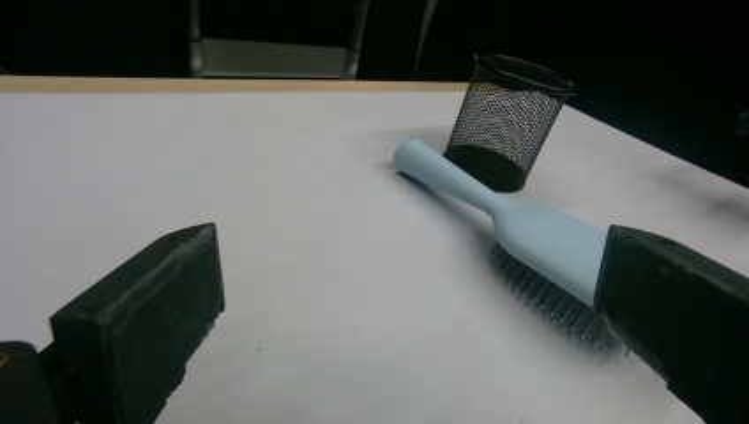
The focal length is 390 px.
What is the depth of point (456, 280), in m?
0.24
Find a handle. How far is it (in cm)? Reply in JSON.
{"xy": [419, 163], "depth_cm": 30.9}
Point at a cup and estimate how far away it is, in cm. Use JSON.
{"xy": [518, 92], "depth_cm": 29.7}
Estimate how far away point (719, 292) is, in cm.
6.3
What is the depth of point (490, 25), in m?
1.21
